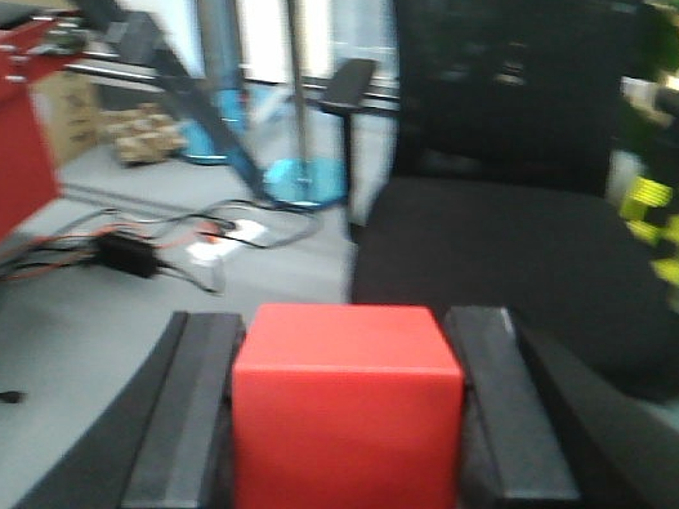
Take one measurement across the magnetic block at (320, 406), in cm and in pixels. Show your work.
Actual span ≈ 3.1 cm
Endpoints: (233, 406), (460, 406)
Span in pixels = 460 - 233 = 227 px
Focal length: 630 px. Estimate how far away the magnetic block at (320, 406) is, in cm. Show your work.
Depth = focal length × actual span / span in pixels = 630 × 3.1 / 227 = 8.6 cm
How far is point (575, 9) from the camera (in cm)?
117.9
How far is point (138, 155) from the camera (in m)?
2.29
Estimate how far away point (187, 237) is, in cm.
189.5
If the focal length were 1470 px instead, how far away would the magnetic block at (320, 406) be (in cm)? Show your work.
Depth = focal length × actual span / span in pixels = 1470 × 3.1 / 227 = 20.1 cm
